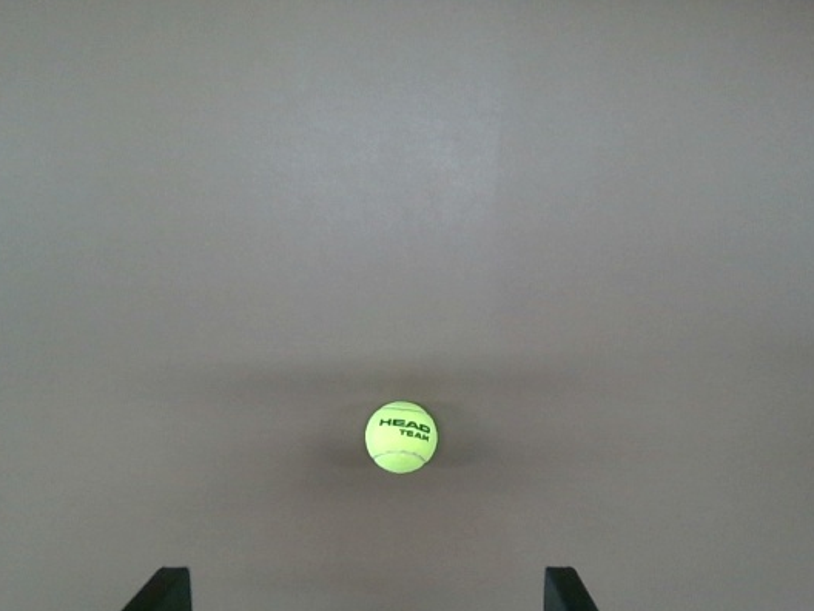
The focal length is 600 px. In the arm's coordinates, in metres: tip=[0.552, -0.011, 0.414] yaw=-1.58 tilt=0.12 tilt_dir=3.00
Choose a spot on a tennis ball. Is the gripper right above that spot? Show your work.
Tennis ball: pixel (403, 435)
Where the gripper would land: (402, 328)
Offset right in the image: about 0.000 m
Offset up in the image: about -0.087 m
Image right, in the arm's axes = (cos(yaw), sin(yaw)) = (cos(-1.58), sin(-1.58)) = (-0.009, -1.000)
Image up, in the arm's axes = (-sin(yaw), cos(yaw)) = (1.000, -0.009)
Move = offset right * image right + offset up * image up = 0.000 * (-0.009, -1.000) + (-0.087) * (1.000, -0.009) = (-0.087, 0.001) m
Goal = tip + move = (0.552, -0.011) + (-0.087, 0.001) = (0.465, -0.010) m
Distance to move = sqrt((-0.087)^2 + 0.001^2) = 0.087 m
Lined up (within 0.02 m)? 0.087 >= 0.02, so no
